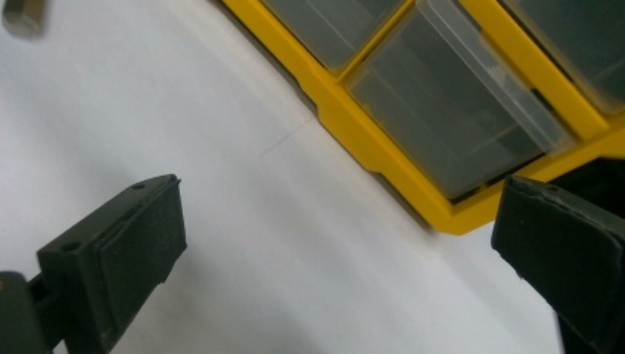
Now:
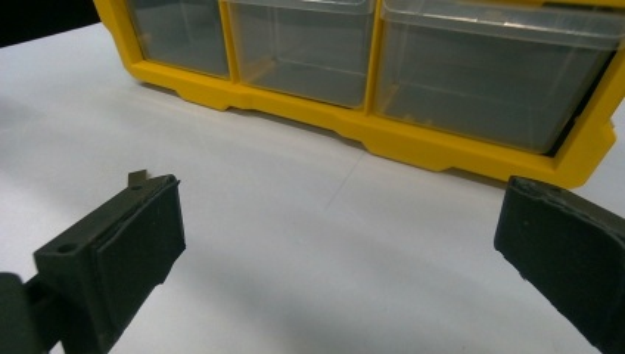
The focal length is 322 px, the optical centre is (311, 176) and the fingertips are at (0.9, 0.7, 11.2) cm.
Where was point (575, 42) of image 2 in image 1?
[520, 119]
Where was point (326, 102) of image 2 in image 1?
[305, 46]
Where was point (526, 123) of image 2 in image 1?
[445, 165]
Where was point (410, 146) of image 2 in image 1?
[358, 135]
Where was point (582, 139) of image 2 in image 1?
[483, 205]
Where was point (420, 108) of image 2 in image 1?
[378, 105]
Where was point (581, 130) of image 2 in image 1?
[488, 198]
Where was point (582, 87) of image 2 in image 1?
[506, 167]
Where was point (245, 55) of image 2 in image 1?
out of view
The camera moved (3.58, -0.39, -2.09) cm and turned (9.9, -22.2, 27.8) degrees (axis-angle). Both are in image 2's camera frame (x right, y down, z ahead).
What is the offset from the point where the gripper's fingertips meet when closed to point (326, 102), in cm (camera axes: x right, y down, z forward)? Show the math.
Match in image 1: (305, 46)
Lens distortion: small
Without the rotation = (305, 46) rotated by (-9.9, 22.2, -27.8) degrees = (379, 90)
Disparity in x = 379 − 326 = 53 px
Pixels from centre = 379 − 311 = 68 px
Depth = (focal length × move right − pixels from centre × move ahead) / disparity = (322 × 3.58 − 68 × (-2.09)) / 53 = (1152.76 − (-142.12)) / 53 = 1294.88 / 53 = 24.4 cm
Right of the camera = (x − centre x) × depth / focal length = (326 − 311) × 24.4 / 322 = 1.1 cm
Down from the camera = (y − centre y) × depth / focal length = (102 − 176) × 24.4 / 322 = -5.6 cm
From the fingertips = (right, down, depth) − fingertips = (1.1, -5.6, 24.4) − (0.9, 0.7, 11.2) = (0.2, -6.3, 13.2) cm
Between the fingers? no
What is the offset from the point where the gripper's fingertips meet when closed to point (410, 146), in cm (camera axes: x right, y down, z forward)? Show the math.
Match in image 1: (358, 135)
Lens distortion: small
Without the rotation = (358, 135) rotated by (-9.9, 22.2, -27.8) degrees = (478, 136)
Disparity in x = 478 − 410 = 68 px
Pixels from centre = 478 − 311 = 167 px
Depth = (focal length × move right − pixels from centre × move ahead) / disparity = (322 × 3.58 − 167 × (-2.09)) / 68 = (1152.76 − (-349.03)) / 68 = 1501.79 / 68 = 22.1 cm
Right of the camera = (x − centre x) × depth / focal length = (410 − 311) × 22.1 / 322 = 6.8 cm
Down from the camera = (y − centre y) × depth / focal length = (146 − 176) × 22.1 / 322 = -2.1 cm
From the fingertips = (right, down, depth) − fingertips = (6.8, -2.1, 22.1) − (0.9, 0.7, 11.2) = (5.9, -2.8, 10.9) cm
Between the fingers? no
